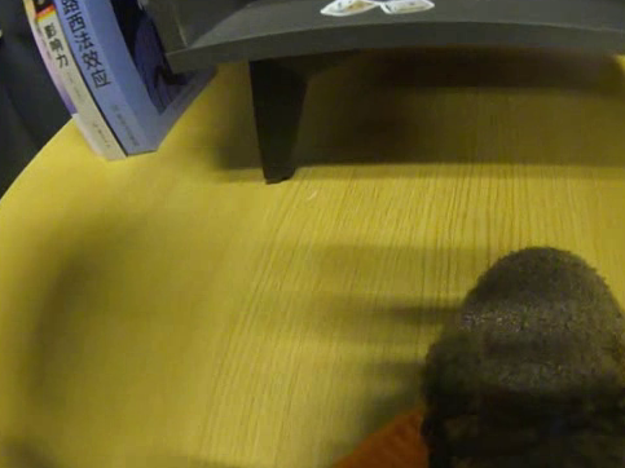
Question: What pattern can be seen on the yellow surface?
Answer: It has a wood-grain pattern of fine, streaky lines.

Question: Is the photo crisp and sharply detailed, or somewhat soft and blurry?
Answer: The photo is somewhat soft and blurry.

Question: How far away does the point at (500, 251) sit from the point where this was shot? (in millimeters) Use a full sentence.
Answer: From the viewpoint of this photo, the point at (500, 251) is 209 mm away.

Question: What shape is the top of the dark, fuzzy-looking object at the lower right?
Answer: Its top is rounded, like a dome.

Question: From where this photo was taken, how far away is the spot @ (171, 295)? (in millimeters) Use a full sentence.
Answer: The z-distance from the camera to the spot @ (171, 295) is 253 mm.

